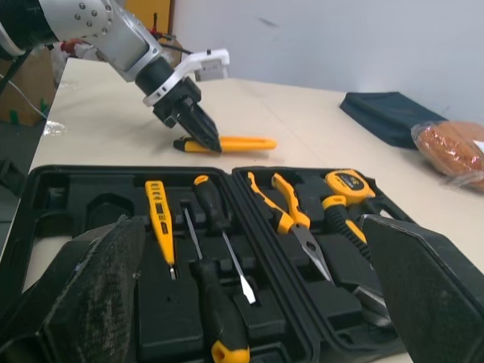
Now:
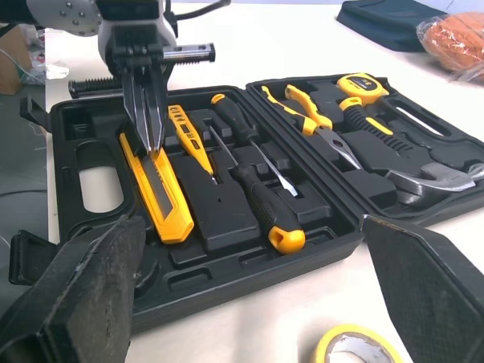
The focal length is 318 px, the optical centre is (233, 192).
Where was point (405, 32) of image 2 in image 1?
[402, 130]
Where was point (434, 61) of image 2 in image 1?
[428, 161]
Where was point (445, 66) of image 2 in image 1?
[437, 168]
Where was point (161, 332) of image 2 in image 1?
out of view
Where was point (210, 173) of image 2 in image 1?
[170, 263]
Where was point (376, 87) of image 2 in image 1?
[362, 188]
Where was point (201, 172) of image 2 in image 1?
[161, 261]
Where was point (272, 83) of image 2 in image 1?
[259, 170]
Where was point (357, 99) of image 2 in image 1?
[341, 198]
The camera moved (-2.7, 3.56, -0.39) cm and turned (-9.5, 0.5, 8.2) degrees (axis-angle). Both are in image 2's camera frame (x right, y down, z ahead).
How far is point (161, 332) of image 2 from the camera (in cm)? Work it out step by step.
Same point in image 1: out of view, so can't triangulate
Estimated depth ≈ 17.2 cm
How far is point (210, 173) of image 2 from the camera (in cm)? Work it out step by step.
Same point in image 1: (170, 263)
Lens distortion: small
Without the rotation = (170, 263) rotated by (9.5, -0.5, -8.2) degrees = (176, 218)
Disparity in y = 218 - 173 = 45 px
Pixels from centre = 218 - 192 = 26 px
Depth = (focal length · move down - pixels from centre · move ahead) / disparity = (318 · 3.56 - 26 · (-0.39)) / 45 = (1132.08 - (-10.14)) / 45 = 1142.22 / 45 = 25.4 cm
